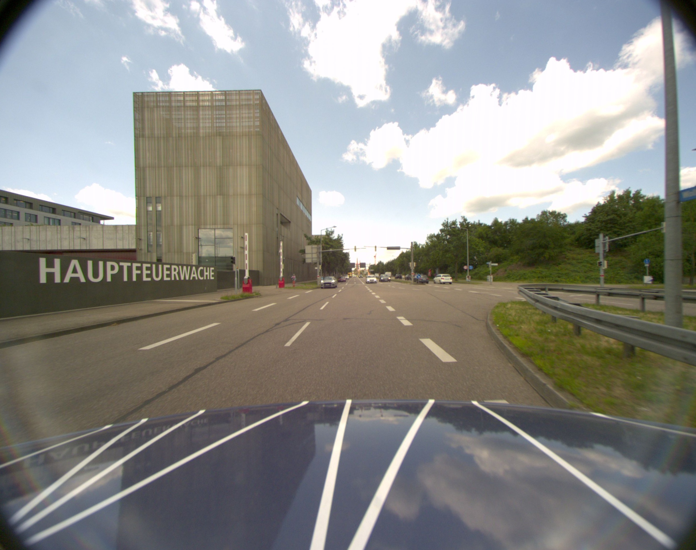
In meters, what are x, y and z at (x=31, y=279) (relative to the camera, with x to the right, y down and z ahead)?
(-12.40, 0.06, 9.53)

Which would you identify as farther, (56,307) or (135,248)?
(135,248)

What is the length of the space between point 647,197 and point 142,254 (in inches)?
3273

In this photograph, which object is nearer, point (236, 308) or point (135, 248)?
point (236, 308)

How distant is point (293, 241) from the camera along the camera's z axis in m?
50.4

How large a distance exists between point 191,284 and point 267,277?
53.4ft

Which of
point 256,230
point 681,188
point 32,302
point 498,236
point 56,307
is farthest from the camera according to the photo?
point 498,236

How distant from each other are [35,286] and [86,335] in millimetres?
4852

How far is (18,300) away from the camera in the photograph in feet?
30.1

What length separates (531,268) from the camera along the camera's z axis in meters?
43.7

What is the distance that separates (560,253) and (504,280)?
1248 cm

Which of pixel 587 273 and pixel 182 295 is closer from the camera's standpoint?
pixel 182 295

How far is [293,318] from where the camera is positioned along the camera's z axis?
9996mm

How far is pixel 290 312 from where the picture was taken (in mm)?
11282

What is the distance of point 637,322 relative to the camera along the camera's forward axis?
623 centimetres

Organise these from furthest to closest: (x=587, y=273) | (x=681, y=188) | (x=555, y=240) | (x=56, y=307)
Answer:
1. (x=555, y=240)
2. (x=587, y=273)
3. (x=56, y=307)
4. (x=681, y=188)

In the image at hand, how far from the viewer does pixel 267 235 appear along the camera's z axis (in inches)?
1395

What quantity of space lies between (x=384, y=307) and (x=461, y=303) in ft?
14.4

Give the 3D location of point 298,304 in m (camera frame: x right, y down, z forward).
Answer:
(-3.03, 1.58, 14.45)

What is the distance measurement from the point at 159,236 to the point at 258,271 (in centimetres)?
1527

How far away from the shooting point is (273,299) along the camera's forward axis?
17.6 m

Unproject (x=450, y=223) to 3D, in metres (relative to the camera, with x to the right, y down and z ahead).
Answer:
(20.43, -10.99, 49.32)

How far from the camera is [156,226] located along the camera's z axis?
34.1 m
